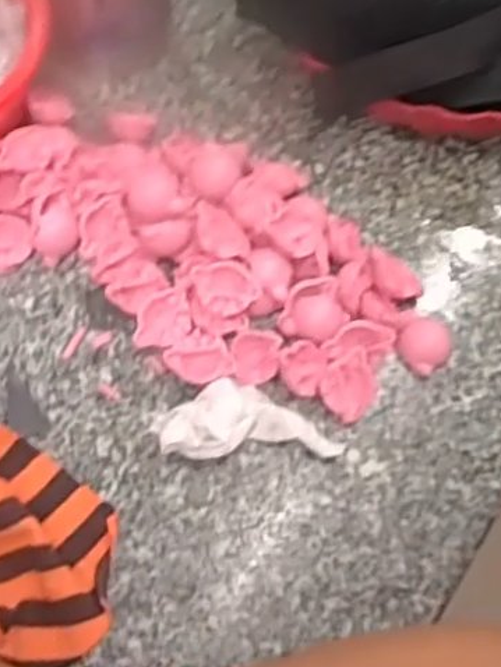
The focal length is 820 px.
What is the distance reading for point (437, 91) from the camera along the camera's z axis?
18.57 inches

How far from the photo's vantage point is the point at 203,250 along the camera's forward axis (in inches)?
17.51

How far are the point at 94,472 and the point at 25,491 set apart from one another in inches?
1.46

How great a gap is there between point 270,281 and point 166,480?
0.12 m

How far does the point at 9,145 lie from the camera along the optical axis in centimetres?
47.1

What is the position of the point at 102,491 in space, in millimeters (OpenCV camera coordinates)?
(-77, 83, 421)

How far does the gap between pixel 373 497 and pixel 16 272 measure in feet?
0.77

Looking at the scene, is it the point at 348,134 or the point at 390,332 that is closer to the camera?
the point at 390,332

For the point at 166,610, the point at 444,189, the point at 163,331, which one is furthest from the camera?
the point at 444,189

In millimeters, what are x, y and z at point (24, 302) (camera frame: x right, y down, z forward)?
(-129, -18, 459)

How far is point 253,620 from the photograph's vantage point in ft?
1.33

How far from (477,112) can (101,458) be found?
0.28 meters

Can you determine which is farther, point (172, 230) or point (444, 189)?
point (444, 189)

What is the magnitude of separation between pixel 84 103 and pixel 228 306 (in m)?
0.18

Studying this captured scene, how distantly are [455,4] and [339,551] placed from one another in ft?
0.96

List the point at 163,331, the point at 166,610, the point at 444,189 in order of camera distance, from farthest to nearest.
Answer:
the point at 444,189 → the point at 163,331 → the point at 166,610

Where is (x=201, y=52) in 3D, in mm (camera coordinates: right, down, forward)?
(-32, -183, 537)

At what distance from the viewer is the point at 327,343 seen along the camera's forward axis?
0.45 m

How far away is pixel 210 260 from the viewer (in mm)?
444

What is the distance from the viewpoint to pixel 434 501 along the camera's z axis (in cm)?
43.6

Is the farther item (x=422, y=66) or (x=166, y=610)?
(x=422, y=66)

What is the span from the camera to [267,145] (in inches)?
20.14

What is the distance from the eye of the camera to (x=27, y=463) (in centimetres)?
42.1
